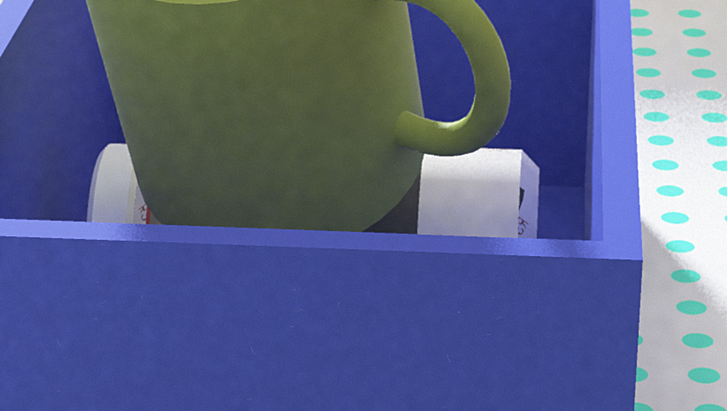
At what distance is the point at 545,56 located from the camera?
88.1cm

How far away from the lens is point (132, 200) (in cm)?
76.6

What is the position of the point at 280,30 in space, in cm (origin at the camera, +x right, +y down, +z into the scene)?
(-2.2, -4.7, 62.9)

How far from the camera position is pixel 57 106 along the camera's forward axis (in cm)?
79.9

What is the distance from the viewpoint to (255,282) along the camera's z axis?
0.603 meters

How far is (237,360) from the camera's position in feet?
2.013

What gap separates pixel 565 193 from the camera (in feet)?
2.945

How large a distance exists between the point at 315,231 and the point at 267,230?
1.2cm

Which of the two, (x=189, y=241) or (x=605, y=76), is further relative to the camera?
(x=605, y=76)

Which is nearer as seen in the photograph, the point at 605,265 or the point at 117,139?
the point at 605,265

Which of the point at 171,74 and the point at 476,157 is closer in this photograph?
the point at 171,74

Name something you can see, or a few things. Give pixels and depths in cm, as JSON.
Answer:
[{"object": "mug", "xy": [285, 105], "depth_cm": 64.9}]

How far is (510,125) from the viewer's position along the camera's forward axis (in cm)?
89.4

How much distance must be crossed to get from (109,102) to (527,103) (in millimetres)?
158

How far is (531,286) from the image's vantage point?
59.7cm

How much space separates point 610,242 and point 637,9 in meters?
0.496

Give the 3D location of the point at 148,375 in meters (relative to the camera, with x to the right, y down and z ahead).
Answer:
(-0.056, 0.045, 0.618)

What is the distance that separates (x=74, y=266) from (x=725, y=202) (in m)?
0.362
